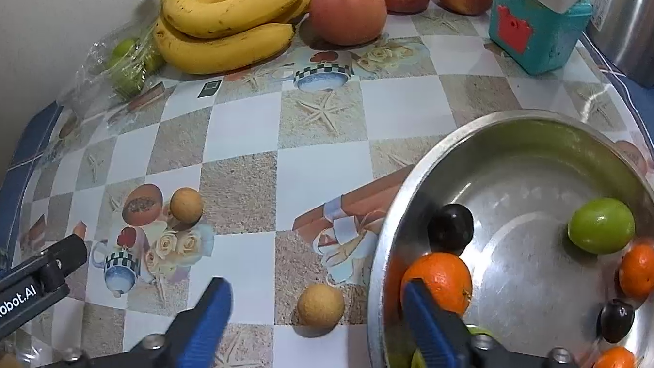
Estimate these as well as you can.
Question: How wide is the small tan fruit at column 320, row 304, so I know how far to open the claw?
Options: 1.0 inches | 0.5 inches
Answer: 1.0 inches

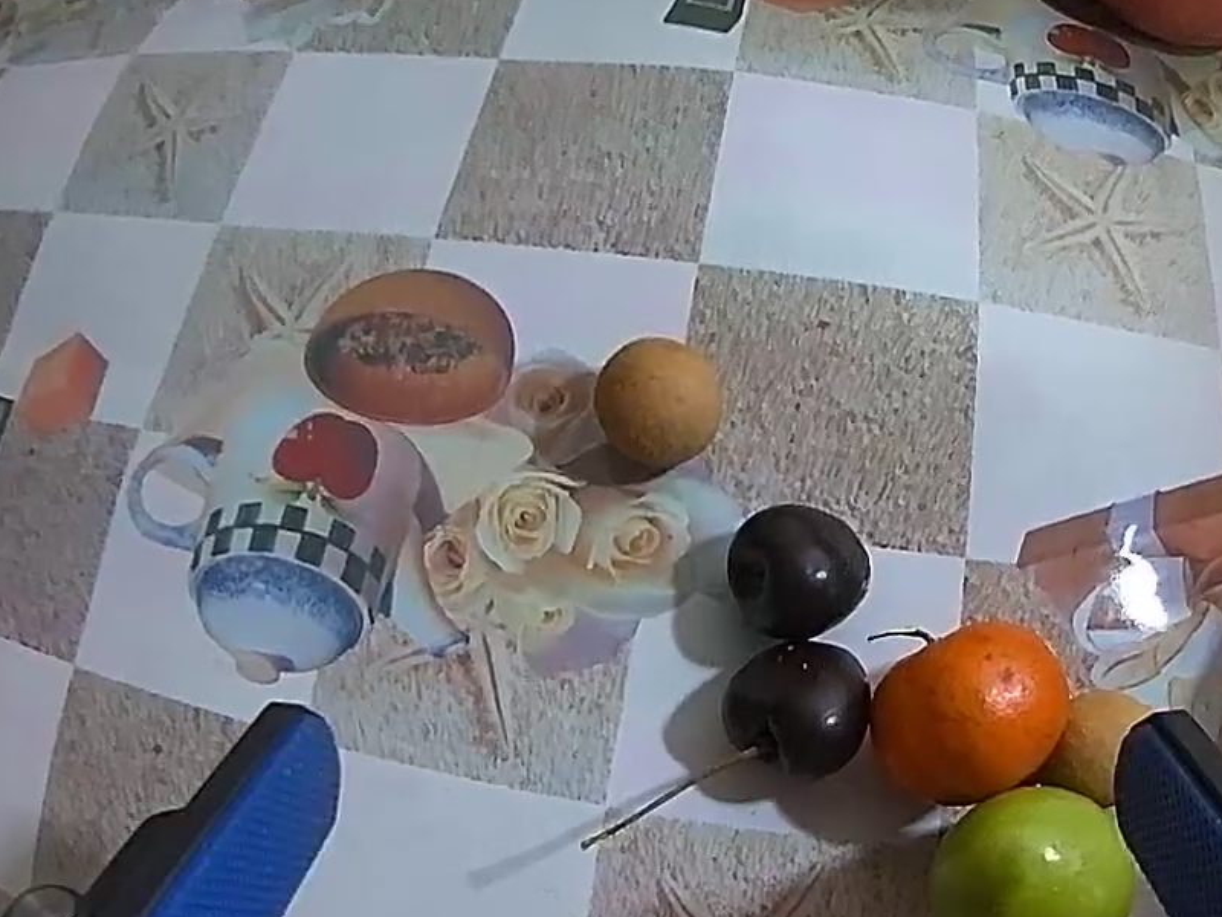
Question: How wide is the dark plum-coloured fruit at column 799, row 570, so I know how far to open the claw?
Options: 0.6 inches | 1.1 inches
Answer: 1.1 inches

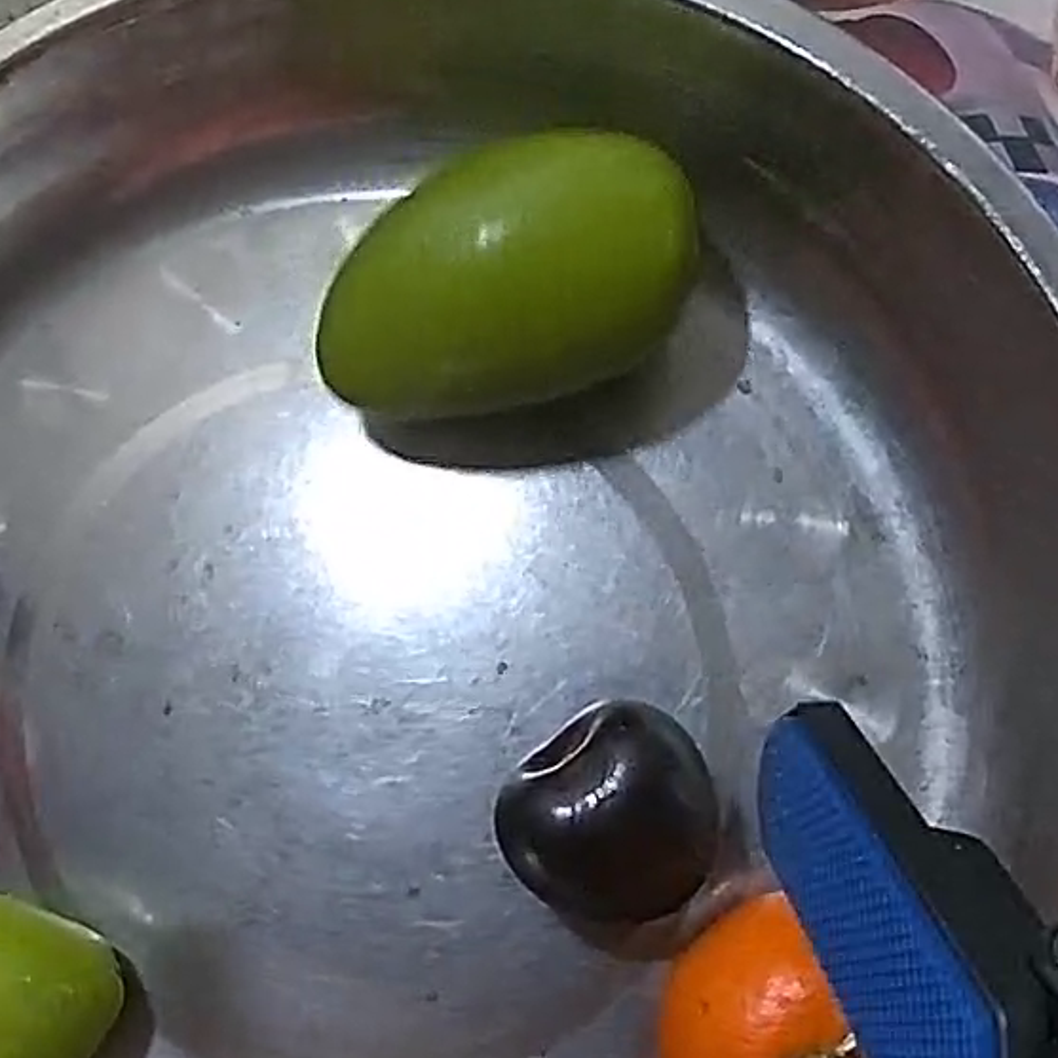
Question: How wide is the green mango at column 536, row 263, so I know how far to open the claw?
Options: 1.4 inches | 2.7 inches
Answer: 1.4 inches

